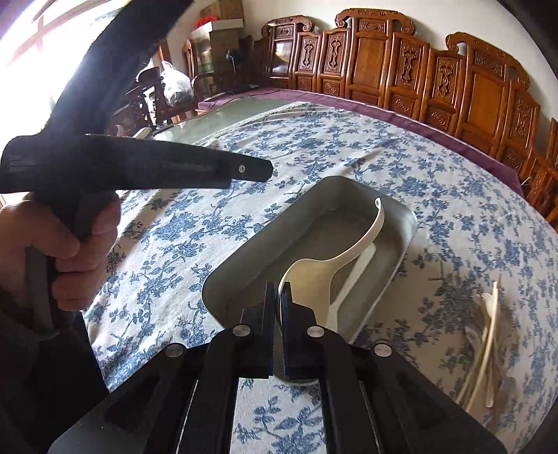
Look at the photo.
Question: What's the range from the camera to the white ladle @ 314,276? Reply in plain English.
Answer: Looks like 146 mm.

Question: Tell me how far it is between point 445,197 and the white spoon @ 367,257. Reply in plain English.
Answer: Somewhere around 219 mm.

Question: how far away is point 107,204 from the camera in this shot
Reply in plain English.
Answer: I'd estimate 91 mm.

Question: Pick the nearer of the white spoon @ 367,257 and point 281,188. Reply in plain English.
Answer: It's the white spoon @ 367,257.

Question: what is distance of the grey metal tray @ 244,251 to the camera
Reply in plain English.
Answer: I'd say 191 mm.

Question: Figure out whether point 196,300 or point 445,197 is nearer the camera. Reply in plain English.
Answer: The closer one is point 196,300.

